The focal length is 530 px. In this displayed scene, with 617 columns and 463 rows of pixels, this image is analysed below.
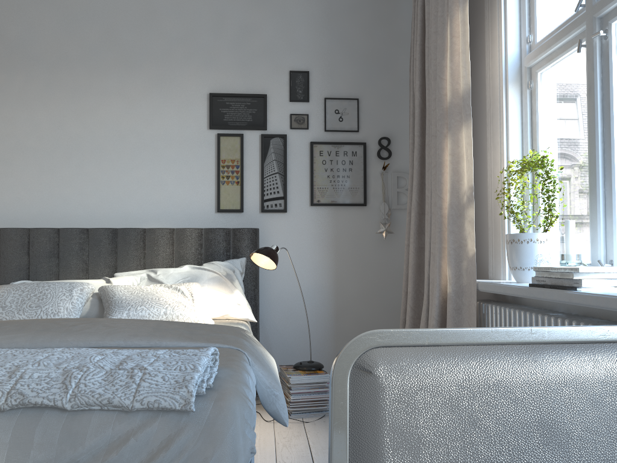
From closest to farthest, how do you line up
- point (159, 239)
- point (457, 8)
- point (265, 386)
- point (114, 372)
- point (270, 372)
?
point (114, 372)
point (265, 386)
point (270, 372)
point (457, 8)
point (159, 239)

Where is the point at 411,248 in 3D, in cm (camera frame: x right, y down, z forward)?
(58, 4, 301)

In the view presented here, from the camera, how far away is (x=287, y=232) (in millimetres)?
3436

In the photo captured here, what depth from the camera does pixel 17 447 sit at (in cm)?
115

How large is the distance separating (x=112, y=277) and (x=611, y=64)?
271cm

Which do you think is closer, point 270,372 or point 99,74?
point 270,372

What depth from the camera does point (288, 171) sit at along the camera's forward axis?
3448 millimetres

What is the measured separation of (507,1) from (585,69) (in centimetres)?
64

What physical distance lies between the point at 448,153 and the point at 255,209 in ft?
4.40

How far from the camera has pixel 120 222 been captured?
132 inches

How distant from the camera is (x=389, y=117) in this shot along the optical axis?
3521mm

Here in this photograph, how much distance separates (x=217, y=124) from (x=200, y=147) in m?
0.18

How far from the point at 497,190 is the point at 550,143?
0.32 meters

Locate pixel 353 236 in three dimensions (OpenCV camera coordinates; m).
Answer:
(0.29, -0.03, 3.47)

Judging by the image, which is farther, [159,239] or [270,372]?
[159,239]

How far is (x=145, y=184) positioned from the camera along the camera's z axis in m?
3.37

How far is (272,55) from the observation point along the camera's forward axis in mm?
3464

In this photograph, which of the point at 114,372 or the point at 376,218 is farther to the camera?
the point at 376,218

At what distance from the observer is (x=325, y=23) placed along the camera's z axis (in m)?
3.50

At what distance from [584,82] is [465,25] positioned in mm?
620

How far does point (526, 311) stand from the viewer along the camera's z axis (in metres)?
2.09

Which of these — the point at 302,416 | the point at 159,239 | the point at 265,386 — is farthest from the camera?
the point at 159,239

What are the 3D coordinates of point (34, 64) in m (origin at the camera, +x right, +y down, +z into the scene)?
(-1.71, -1.10, 3.33)
